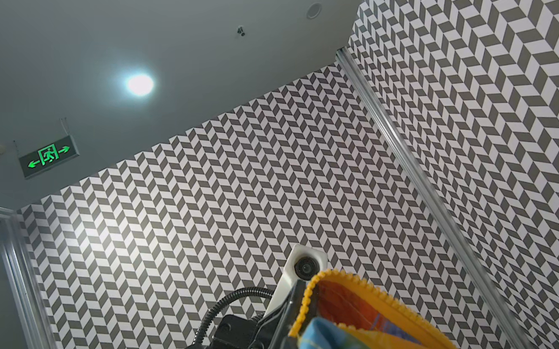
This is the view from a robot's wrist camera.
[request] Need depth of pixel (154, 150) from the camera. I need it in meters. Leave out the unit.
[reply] 0.779
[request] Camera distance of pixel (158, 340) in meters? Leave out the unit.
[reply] 0.665
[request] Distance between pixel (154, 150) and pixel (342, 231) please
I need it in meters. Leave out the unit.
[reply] 0.546
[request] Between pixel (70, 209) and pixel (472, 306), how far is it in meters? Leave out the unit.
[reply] 1.070
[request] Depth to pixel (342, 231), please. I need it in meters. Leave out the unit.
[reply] 0.749
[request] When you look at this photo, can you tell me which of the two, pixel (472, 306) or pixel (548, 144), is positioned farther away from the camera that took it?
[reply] pixel (472, 306)
